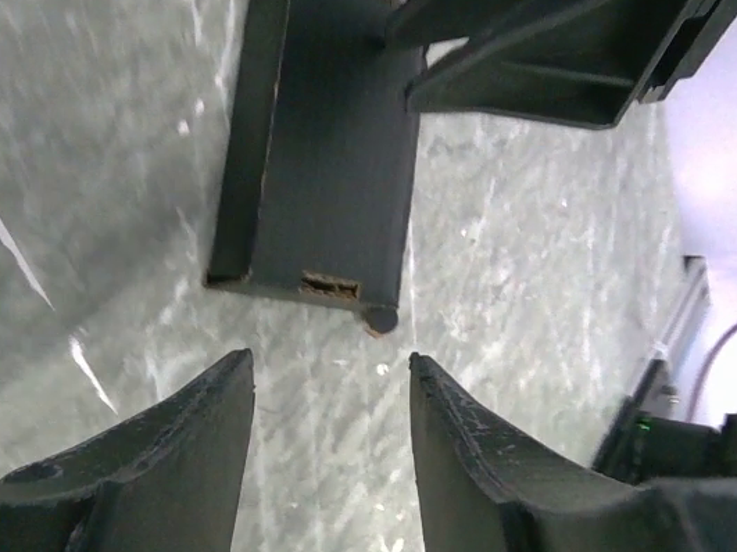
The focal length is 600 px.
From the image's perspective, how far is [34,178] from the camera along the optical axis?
17.4cm

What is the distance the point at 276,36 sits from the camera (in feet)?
0.69

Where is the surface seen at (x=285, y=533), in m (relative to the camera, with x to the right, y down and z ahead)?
(-0.035, 0.108, 0.248)

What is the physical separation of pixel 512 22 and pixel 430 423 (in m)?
0.14

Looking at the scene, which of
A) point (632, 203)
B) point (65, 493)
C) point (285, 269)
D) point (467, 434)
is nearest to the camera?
point (65, 493)

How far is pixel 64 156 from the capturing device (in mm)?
180

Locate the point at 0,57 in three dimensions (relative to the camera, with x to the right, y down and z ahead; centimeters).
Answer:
(-10.3, -6.1, 16.6)

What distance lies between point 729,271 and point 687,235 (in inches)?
2.52

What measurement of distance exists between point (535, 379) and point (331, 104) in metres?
0.26

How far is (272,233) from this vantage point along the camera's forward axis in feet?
0.68

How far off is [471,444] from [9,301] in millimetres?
144

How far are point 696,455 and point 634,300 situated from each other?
0.14 m

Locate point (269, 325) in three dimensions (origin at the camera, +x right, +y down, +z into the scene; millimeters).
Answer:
(-40, 20, 240)

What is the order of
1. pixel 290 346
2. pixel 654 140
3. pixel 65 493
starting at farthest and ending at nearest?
pixel 654 140, pixel 290 346, pixel 65 493

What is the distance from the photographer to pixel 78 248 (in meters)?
0.18

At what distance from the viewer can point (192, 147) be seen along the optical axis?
8.37 inches

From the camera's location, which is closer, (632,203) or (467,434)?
(467,434)

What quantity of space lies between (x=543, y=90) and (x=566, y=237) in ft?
0.78

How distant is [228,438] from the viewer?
0.13m

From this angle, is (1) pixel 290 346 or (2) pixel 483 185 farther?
(2) pixel 483 185

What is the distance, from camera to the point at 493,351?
1.213 feet

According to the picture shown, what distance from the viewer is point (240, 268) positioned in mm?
203

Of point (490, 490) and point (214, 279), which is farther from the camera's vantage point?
point (214, 279)
